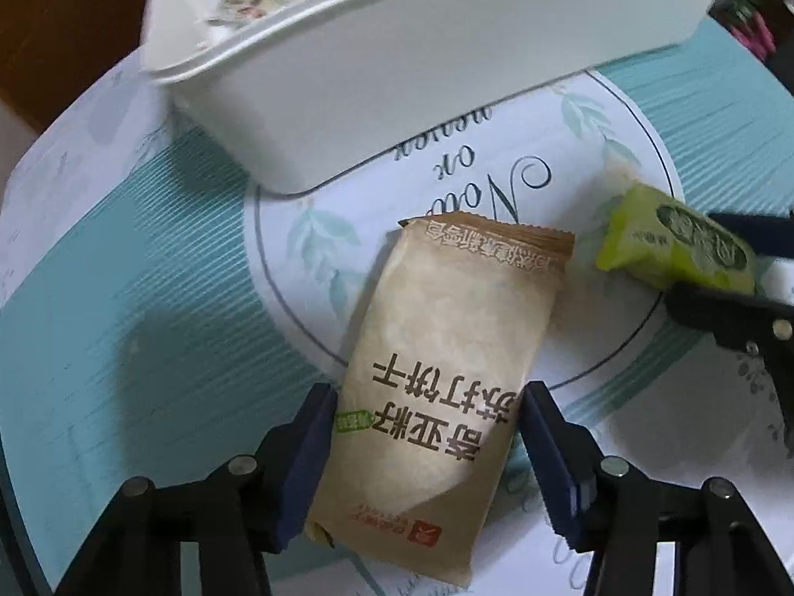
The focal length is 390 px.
What's the depth of the brown cracker packet in this frame? [centimetres] 11.8 cm
Tell me if the brown cracker packet would slide into a 3.3 cm opening without touching the sides. Answer yes or no. no
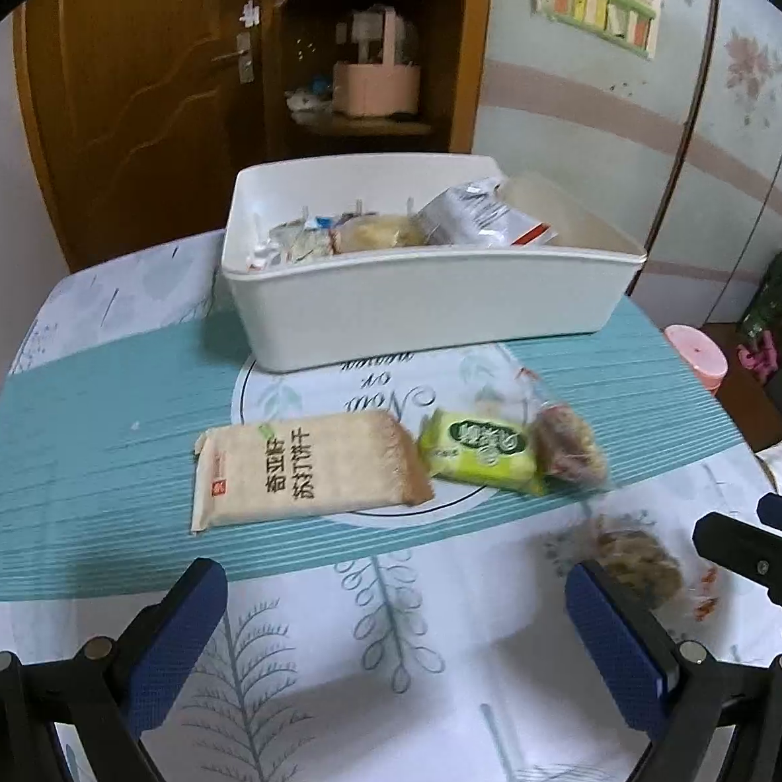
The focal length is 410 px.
What's the depth of the white bin in this frame? [centimetres] 25.4 cm
